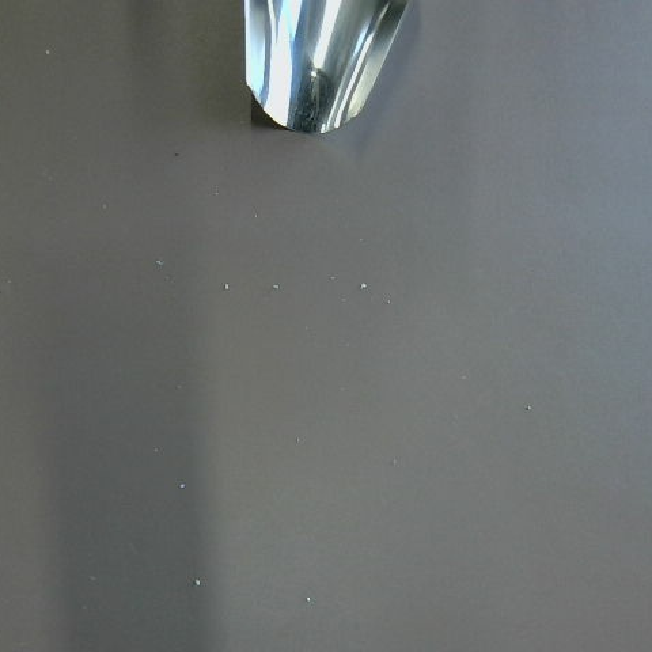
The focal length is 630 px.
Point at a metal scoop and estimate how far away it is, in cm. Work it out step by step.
Pixel: (322, 61)
Edge pixels: (246, 67), (382, 67)
Span in pixels = 382 - 246 = 136 px
Physical span ≈ 7.6 cm
Distance = focal length × physical span / span in pixels = 630 × 7.6 / 136 = 35.2 cm
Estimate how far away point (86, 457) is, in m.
0.37
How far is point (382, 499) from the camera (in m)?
0.37
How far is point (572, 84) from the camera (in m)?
0.37
